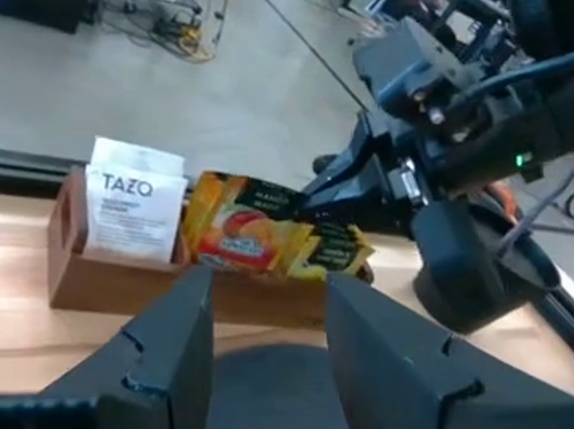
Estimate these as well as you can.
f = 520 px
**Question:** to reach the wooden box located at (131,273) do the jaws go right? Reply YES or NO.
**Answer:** NO

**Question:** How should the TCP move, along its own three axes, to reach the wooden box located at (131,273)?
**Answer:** 7.4cm to the left, 10.6cm down, 20.7cm forward

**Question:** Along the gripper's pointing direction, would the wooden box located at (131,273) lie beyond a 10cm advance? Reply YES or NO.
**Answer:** YES

